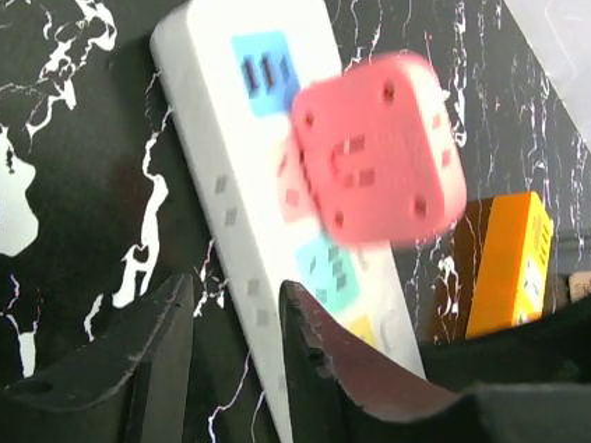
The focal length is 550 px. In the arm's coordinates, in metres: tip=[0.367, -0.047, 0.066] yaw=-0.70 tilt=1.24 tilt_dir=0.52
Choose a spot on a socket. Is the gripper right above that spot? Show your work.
Socket: pixel (229, 194)
Going straight down, the gripper lands at: (121, 308)
Offset right in the image ≈ 0.028 m
Offset up in the image ≈ 0.042 m
Image right, in the arm's axes = (cos(yaw), sin(yaw)) = (cos(-0.70), sin(-0.70)) = (0.765, -0.644)
Image up, in the arm's axes = (-sin(yaw), cos(yaw)) = (0.644, 0.765)
Move = offset right * image right + offset up * image up = 0.028 * (0.765, -0.644) + 0.042 * (0.644, 0.765) = (0.048, 0.014) m
New position = tip + move = (0.367, -0.047) + (0.048, 0.014) = (0.415, -0.033) m
Length of the move = sqrt(0.048^2 + 0.014^2) = 0.050 m
Lined up (within 0.02 m)? 0.050 >= 0.02, so no
